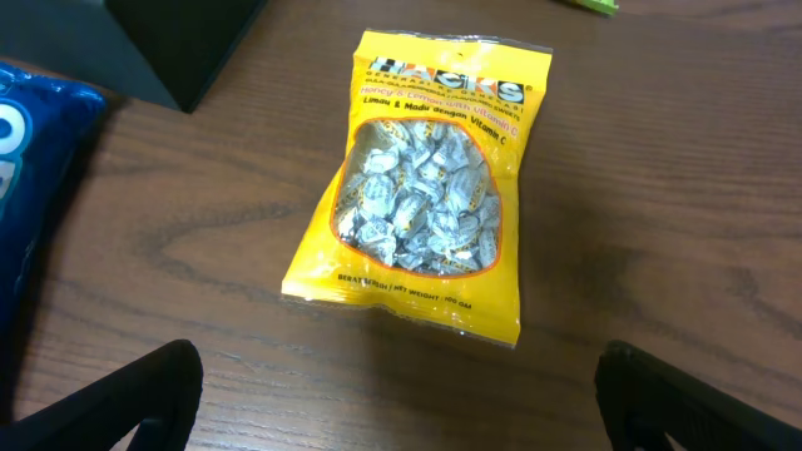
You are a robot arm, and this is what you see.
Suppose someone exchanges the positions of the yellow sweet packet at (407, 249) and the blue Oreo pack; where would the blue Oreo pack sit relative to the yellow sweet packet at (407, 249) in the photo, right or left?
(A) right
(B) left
A
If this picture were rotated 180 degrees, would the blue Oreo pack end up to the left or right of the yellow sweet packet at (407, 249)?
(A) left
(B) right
B
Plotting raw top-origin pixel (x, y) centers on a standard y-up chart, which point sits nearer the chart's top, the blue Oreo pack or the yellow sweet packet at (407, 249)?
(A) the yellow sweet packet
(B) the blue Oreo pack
A
